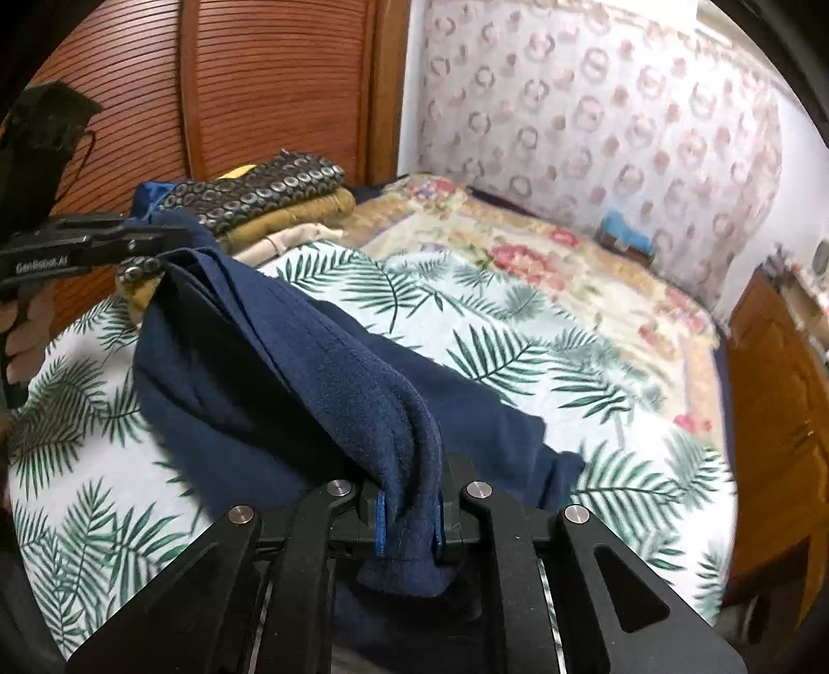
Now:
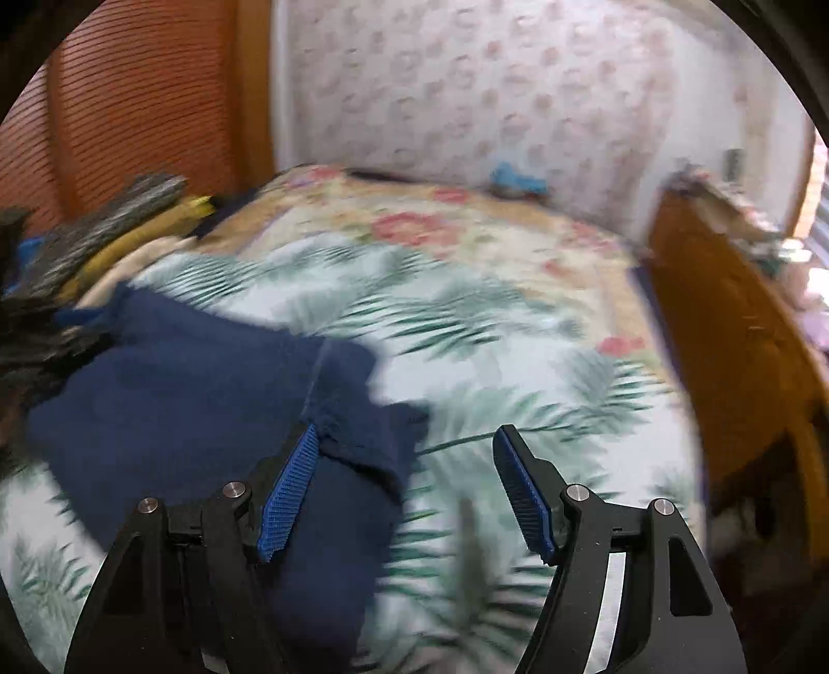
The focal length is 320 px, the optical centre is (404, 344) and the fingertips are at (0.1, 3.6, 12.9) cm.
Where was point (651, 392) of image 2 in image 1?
[722, 478]
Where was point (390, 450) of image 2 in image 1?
[561, 491]
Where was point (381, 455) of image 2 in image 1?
[555, 495]
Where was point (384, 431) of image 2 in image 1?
[560, 474]
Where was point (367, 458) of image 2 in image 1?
[539, 495]
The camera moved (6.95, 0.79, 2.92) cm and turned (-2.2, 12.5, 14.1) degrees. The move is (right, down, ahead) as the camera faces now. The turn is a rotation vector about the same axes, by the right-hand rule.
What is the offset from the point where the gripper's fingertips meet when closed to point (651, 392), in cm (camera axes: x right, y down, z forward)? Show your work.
Match in image 1: (722, 478)
Lens distortion: too large to triangulate
Depth by eye ≈ 17.4 cm
Right of the camera ≈ 17.3 cm
Down from the camera ≈ 3.4 cm
From the fingertips = (right, down, depth) − fingertips = (17.3, 3.4, 17.4) − (0.1, 3.6, 12.9) = (17.2, -0.2, 4.5) cm
Between the fingers? no
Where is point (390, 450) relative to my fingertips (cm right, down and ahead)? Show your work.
Match in image 1: (561, 491)
Lens distortion: too large to triangulate
Depth by eye ≈ 14.0 cm
Right of the camera ≈ -0.7 cm
Down from the camera ≈ 4.8 cm
From the fingertips = (right, down, depth) − fingertips = (-0.7, 4.8, 14.0) − (0.1, 3.6, 12.9) = (-0.8, 1.2, 1.1) cm
Between the fingers? maybe
